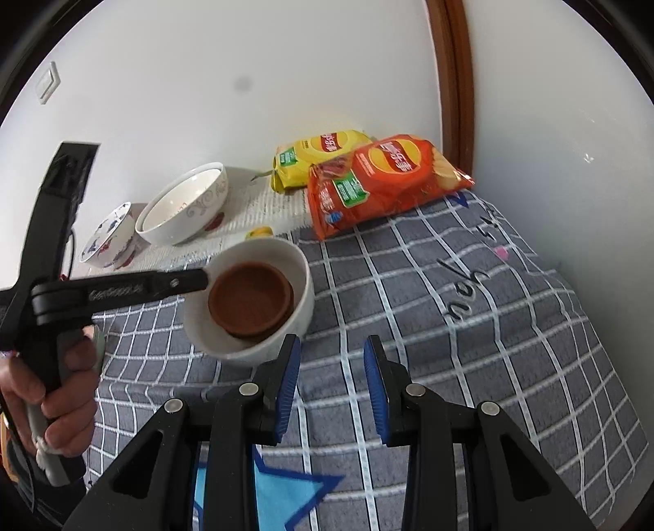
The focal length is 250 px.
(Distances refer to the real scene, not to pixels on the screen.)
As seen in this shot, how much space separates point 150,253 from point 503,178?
2.204 ft

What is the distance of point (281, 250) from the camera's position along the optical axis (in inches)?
8.88

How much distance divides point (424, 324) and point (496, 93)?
0.403 m

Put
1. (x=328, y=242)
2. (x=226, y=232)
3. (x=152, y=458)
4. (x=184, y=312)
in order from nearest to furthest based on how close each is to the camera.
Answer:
(x=152, y=458) < (x=184, y=312) < (x=328, y=242) < (x=226, y=232)

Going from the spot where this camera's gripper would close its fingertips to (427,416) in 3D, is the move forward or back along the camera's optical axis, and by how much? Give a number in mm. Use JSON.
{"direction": "back", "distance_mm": 66}

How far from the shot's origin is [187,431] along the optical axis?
0.058 metres

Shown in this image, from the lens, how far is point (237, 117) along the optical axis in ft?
1.233

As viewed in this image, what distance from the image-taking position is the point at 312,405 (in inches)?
7.02

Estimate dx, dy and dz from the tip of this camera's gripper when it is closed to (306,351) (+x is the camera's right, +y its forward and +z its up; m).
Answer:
(-0.023, 0.075, -0.024)

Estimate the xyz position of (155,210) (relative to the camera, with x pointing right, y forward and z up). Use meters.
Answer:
(-0.349, 0.395, 0.135)

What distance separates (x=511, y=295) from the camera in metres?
0.178

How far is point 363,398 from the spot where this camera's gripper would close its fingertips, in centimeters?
7.4

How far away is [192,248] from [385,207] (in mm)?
283

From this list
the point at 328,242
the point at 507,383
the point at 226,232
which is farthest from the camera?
the point at 226,232

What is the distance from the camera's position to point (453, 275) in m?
0.215

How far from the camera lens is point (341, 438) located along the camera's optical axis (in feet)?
0.522

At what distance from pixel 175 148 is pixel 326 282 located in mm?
434

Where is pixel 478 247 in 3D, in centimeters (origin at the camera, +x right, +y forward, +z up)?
(15.0, 22.9, 3.2)

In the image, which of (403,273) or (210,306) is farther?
(403,273)

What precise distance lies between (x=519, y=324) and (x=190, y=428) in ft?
0.767

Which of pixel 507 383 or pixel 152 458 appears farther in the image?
pixel 507 383

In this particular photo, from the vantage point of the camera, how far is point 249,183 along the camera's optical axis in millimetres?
446

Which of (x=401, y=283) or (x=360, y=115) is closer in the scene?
(x=401, y=283)

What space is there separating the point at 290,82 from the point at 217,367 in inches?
17.97

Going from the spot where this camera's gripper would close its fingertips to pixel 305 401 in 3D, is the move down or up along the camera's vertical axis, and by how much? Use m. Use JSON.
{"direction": "down", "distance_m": 0.059}

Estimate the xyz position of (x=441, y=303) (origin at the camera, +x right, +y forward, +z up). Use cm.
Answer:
(9.0, 19.4, -2.0)

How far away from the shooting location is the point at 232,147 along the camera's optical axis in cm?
41.9
